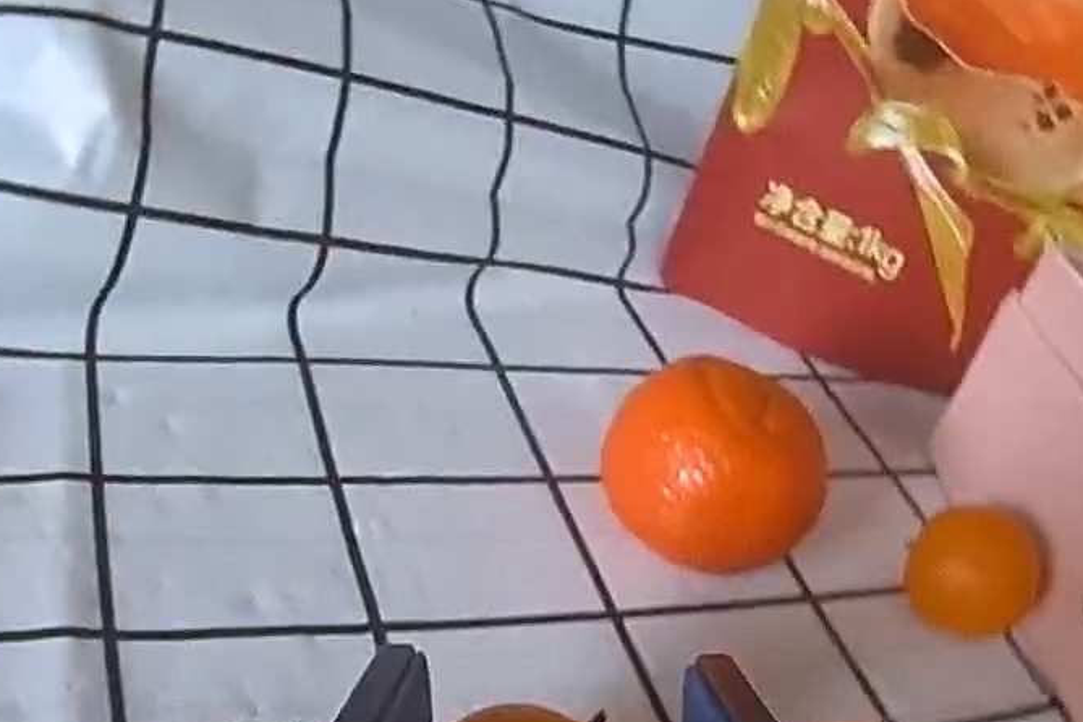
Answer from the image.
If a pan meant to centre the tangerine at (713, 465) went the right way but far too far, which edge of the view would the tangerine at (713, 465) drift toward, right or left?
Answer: Left
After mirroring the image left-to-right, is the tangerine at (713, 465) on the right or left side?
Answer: Left
